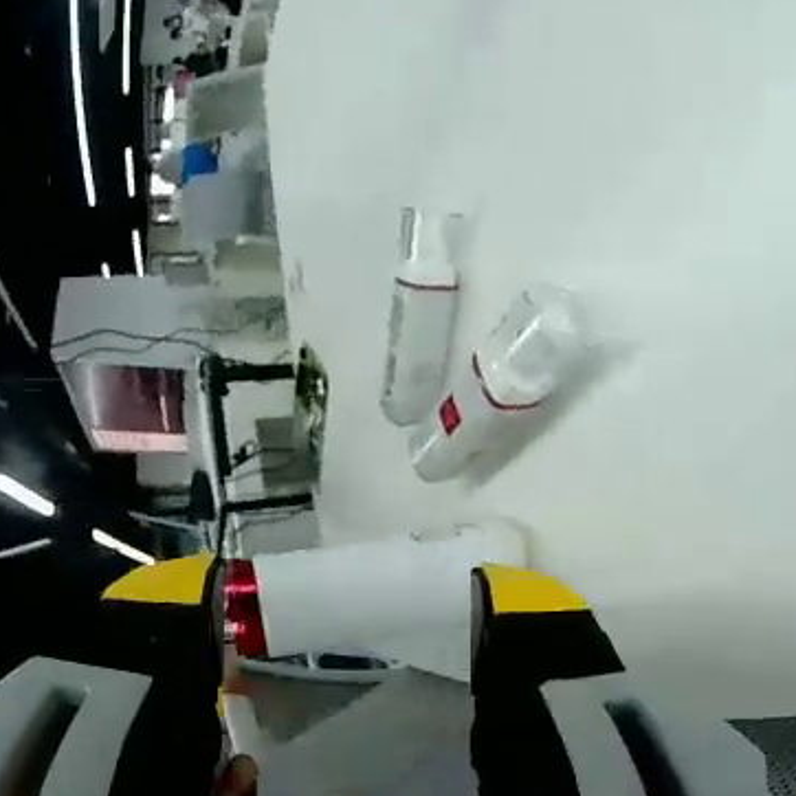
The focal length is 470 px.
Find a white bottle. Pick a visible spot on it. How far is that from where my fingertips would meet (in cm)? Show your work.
Where the fingertips would meet: at (373, 542), depth ≈ 12.8 cm
White bottle: at (425, 275), depth ≈ 23.1 cm
Forward = object depth - fingertip depth = 23.1 - 12.8 = 10.3 cm
Right of the fingertips ≈ 3.5 cm
Down from the fingertips ≈ -9.4 cm
Total distance = √(forward² + right² + down²) = √(10.3² + 3.5² + (-9.4)²) = 14.4 cm
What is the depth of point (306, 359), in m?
0.56
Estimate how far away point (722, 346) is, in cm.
9.9
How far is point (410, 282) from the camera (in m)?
0.23
